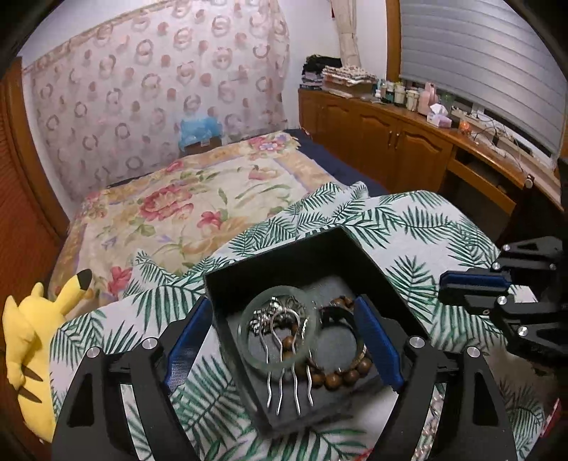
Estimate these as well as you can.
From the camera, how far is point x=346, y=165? about 1.000 metres
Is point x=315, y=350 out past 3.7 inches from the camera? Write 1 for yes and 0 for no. 1
